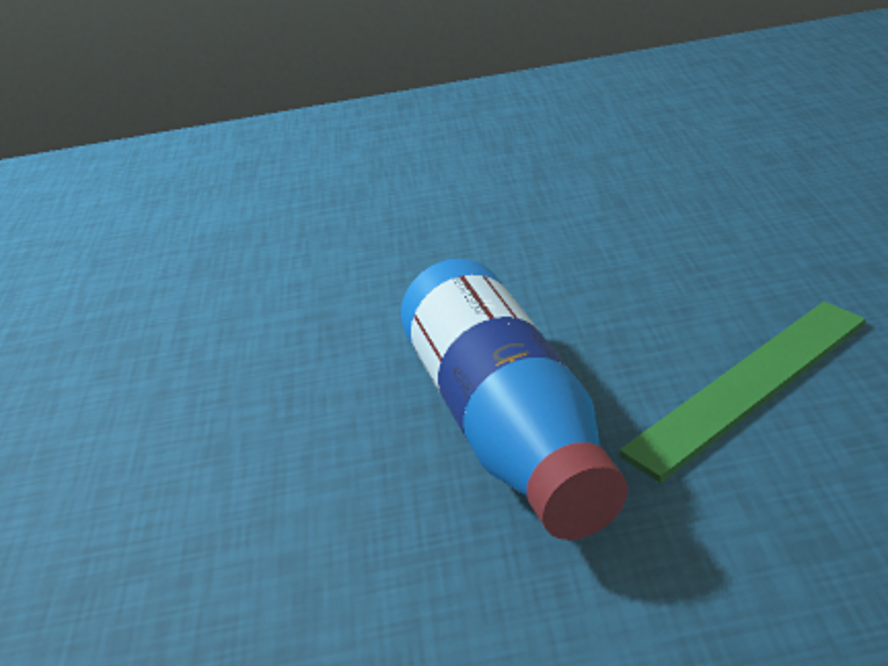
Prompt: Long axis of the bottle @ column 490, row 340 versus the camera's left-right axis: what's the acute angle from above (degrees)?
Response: 71°

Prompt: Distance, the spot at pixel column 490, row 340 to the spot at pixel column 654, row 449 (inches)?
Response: 3 inches

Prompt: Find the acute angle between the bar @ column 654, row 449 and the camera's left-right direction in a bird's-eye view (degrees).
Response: 37°

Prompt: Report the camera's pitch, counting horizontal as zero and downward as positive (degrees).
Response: 34°

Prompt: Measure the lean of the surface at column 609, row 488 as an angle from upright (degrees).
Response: 0°

